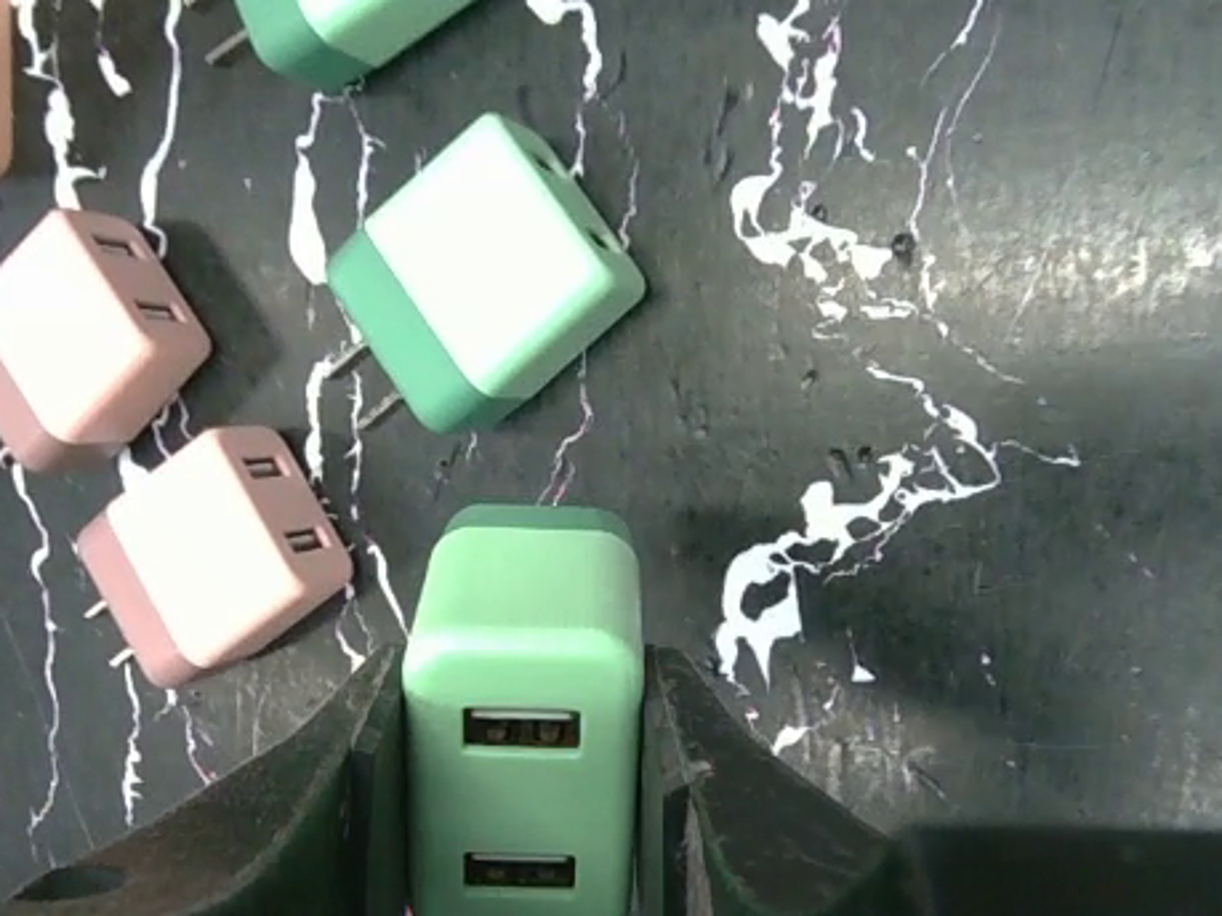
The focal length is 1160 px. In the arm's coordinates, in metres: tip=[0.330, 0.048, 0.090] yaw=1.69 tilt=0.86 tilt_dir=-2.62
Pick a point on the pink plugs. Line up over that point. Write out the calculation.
Pink plugs: pixel (78, 339)
Spot straight below the gripper: (529, 670)
Error right in the image ≈ -0.131 m
Error up in the image ≈ 0.049 m
Image right, in the arm's axes = (cos(yaw), sin(yaw)) = (cos(1.69), sin(1.69)) = (-0.119, 0.993)
Image up, in the arm's axes = (-sin(yaw), cos(yaw)) = (-0.993, -0.119)
Move = error right * image right + error up * image up = -0.131 * (-0.119, 0.993) + 0.049 * (-0.993, -0.119) = (-0.033, -0.136) m
Target = tip + move = (0.330, 0.048) + (-0.033, -0.136) = (0.297, -0.088) m
Distance to move = sqrt((-0.033)^2 + (-0.136)^2) = 0.140 m
Lined up before moving (within 0.02 m)? 0.140 >= 0.02, so no
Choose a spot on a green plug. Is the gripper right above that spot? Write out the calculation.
Green plug: pixel (520, 632)
Spot straight below the gripper: (529, 670)
Error right in the image ≈ 0.009 m
Error up in the image ≈ 0.009 m
Image right, in the arm's axes = (cos(yaw), sin(yaw)) = (cos(1.69), sin(1.69)) = (-0.119, 0.993)
Image up, in the arm's axes = (-sin(yaw), cos(yaw)) = (-0.993, -0.119)
Move = error right * image right + error up * image up = 0.009 * (-0.119, 0.993) + 0.009 * (-0.993, -0.119) = (-0.010, 0.008) m
Target = tip + move = (0.330, 0.048) + (-0.010, 0.008) = (0.320, 0.056) m
Distance to move = sqrt((-0.010)^2 + 0.008^2) = 0.013 m
Lined up (within 0.02 m)? 0.013 < 0.02, so yes
